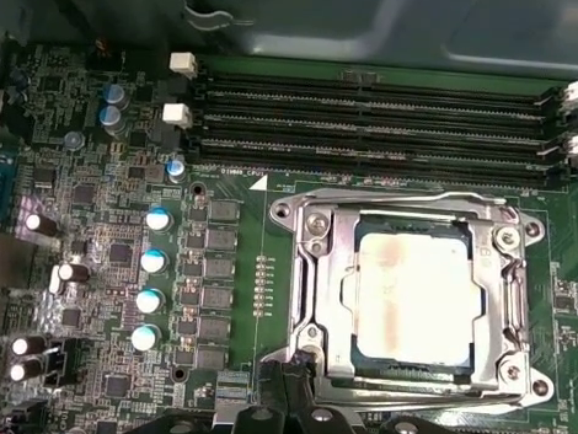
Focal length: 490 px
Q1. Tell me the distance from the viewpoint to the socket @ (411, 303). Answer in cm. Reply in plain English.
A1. The photo places the socket @ (411, 303) at a depth of 17.5 centimeters.

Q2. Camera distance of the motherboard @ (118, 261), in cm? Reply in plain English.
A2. The distance between the lens and the motherboard @ (118, 261) is 17.6 centimeters.

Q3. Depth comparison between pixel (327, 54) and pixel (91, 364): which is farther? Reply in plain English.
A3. Between pixel (327, 54) and pixel (91, 364), the more distant from the lens is pixel (327, 54).

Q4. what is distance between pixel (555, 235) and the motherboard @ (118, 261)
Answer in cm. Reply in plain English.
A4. The actual distance between pixel (555, 235) and the motherboard @ (118, 261) is close to 16.4 centimeters.

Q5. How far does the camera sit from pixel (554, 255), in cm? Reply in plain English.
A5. From the lens, pixel (554, 255) is about 19.1 centimeters away.

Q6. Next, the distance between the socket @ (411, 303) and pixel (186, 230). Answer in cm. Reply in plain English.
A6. Between the socket @ (411, 303) and pixel (186, 230), the distance is 8.5 centimeters.

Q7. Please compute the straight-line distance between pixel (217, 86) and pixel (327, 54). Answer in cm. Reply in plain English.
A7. Pixel (217, 86) and pixel (327, 54) are 4.8 centimeters apart.

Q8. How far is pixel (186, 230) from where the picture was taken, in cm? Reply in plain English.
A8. The distance from the camera to pixel (186, 230) comes out to 18.0 centimeters.

